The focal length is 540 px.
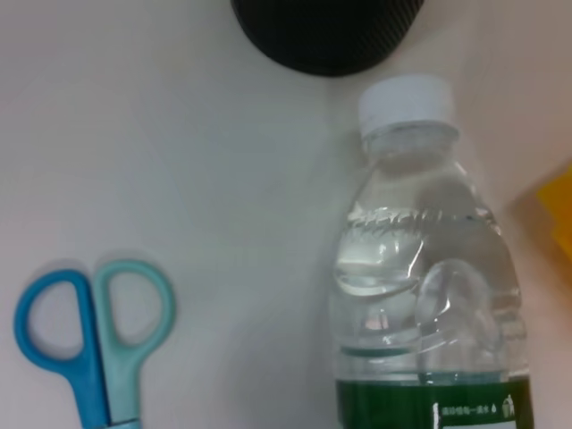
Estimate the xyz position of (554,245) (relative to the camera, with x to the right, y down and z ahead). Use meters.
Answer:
(0.101, 0.011, 0.210)

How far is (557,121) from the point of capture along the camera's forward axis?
0.731 ft

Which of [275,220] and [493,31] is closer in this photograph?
[275,220]

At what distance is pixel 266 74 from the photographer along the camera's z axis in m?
0.215

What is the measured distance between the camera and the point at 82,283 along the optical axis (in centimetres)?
19.0

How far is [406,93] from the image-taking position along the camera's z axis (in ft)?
0.615

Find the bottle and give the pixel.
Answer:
[420,295]

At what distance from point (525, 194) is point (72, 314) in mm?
175

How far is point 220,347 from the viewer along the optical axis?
0.191 meters

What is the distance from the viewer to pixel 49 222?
19.5 cm

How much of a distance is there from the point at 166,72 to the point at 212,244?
7.0 cm

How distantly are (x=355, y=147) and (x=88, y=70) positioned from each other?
107 mm

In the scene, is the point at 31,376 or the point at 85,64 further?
the point at 85,64

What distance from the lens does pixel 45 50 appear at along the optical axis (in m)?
0.208

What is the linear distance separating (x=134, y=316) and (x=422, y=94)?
0.414ft

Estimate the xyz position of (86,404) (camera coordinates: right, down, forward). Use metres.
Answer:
(-0.068, 0.062, 0.181)

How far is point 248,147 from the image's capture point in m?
0.208
